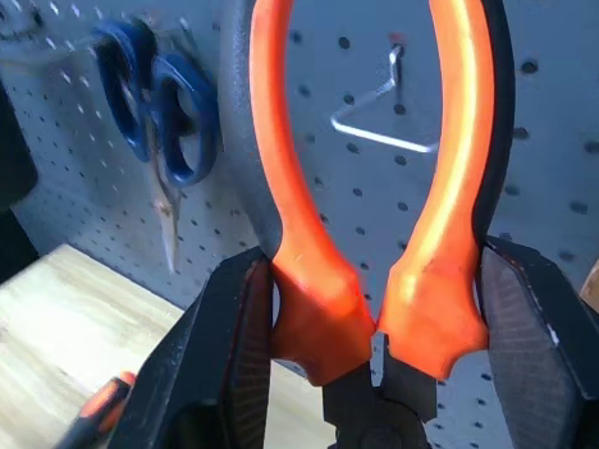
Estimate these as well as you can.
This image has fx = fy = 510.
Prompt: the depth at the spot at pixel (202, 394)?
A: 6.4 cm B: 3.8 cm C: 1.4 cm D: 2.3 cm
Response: A

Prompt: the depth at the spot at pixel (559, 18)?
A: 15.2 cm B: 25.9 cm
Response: A

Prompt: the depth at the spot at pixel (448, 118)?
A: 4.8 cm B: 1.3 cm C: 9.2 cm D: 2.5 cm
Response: C

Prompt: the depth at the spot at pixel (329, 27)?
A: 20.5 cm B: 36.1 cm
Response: A

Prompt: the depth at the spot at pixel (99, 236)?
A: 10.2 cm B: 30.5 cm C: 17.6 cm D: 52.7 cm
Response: D

